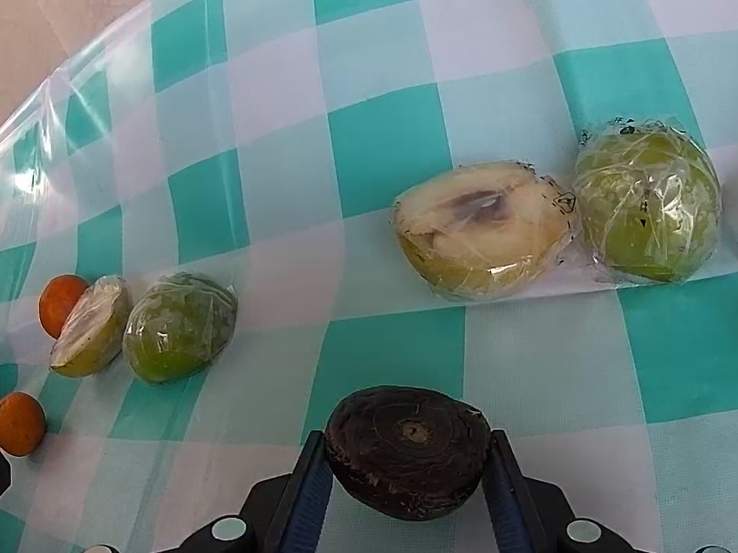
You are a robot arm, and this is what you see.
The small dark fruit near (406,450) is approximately 1.6 inches in width.
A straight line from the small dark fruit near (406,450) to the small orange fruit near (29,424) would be 9.3 inches long.
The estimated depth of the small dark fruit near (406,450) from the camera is 4.1 inches.
